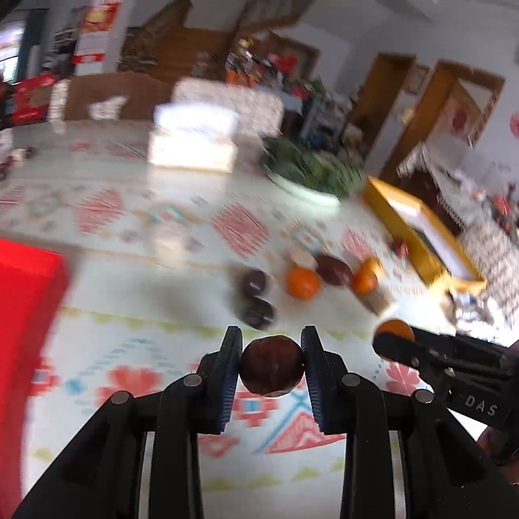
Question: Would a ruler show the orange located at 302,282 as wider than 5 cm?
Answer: No.

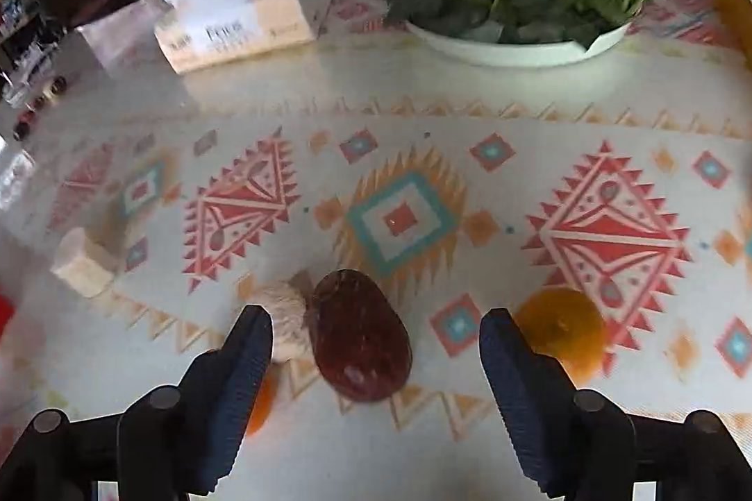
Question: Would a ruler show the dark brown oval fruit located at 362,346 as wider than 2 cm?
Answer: Yes.

